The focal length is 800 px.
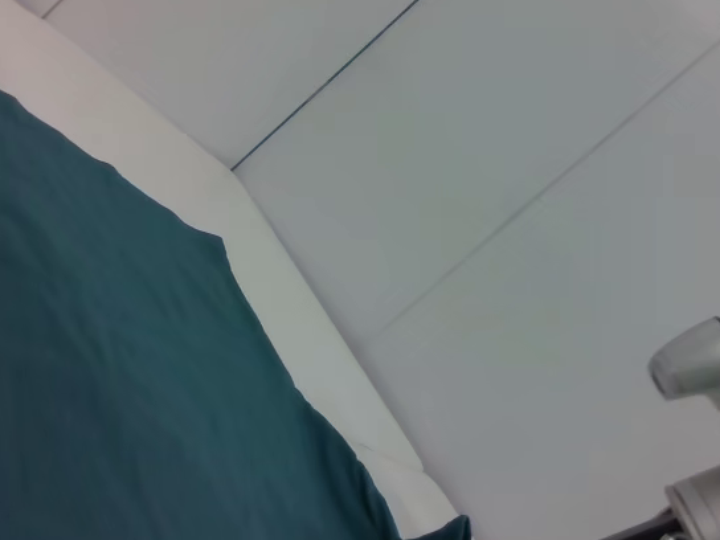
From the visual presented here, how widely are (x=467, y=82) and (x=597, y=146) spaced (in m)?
0.21

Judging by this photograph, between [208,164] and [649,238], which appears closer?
[649,238]

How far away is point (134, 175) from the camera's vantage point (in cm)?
79.6

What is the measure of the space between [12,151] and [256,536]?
0.32 meters

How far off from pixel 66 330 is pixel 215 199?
56.4cm

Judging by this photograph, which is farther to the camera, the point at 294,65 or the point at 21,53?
the point at 294,65

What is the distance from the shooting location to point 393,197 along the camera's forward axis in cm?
109.7

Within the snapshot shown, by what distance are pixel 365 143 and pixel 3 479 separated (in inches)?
34.03

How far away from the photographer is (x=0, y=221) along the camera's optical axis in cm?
49.1

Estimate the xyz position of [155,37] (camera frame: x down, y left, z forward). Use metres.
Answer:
(-0.292, 0.256, 1.020)

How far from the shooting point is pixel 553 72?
1032mm

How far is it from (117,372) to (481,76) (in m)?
0.75

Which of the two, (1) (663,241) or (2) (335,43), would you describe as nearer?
(1) (663,241)

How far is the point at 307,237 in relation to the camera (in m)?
1.14

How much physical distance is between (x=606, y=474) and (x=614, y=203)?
31.3 centimetres

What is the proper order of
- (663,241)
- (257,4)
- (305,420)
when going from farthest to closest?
(257,4), (663,241), (305,420)

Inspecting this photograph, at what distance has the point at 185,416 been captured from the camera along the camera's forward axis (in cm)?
50.9

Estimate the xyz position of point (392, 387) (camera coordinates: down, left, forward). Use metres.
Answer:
(0.147, -0.040, 1.006)

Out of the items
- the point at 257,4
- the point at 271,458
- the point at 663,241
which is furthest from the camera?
the point at 257,4

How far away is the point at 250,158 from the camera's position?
4.028 feet

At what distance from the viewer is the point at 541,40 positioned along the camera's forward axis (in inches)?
41.36

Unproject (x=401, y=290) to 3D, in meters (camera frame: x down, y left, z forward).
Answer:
(0.027, -0.054, 1.049)

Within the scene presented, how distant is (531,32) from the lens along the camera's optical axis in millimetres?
1060
